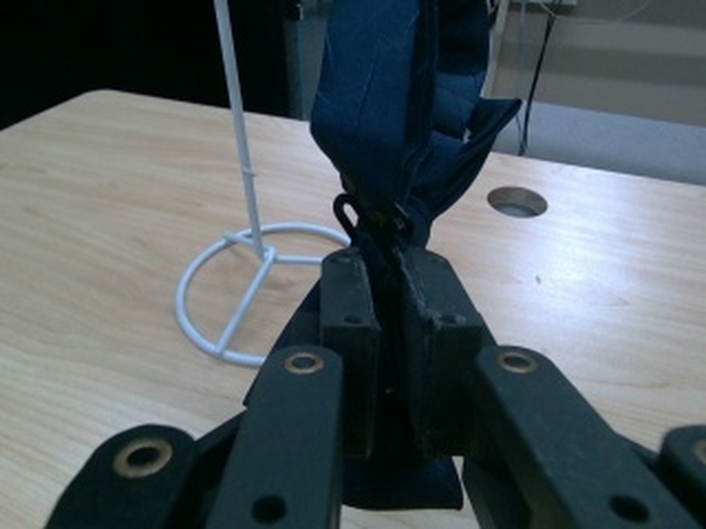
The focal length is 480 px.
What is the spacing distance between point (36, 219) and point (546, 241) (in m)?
0.409

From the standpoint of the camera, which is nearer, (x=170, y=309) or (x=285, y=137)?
(x=170, y=309)

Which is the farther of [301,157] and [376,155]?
[301,157]

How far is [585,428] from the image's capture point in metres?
0.058

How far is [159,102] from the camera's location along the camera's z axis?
22.85 inches

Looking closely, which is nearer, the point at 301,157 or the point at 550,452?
the point at 550,452

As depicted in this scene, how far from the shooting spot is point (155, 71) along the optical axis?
127.7cm

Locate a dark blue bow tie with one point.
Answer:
(404,122)

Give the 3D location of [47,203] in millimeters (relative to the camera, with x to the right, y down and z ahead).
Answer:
(-265, -53, 408)

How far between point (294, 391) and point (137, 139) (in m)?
0.514

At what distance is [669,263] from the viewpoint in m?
0.345

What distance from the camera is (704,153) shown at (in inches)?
58.68

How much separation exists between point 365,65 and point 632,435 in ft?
0.775

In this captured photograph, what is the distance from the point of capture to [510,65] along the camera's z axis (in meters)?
1.337

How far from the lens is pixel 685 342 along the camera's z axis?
0.942ft

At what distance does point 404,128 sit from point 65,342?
0.277m

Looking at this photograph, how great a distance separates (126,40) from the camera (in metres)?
1.220

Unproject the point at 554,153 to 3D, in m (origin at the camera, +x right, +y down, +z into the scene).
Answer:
(0.631, -0.349, 1.508)
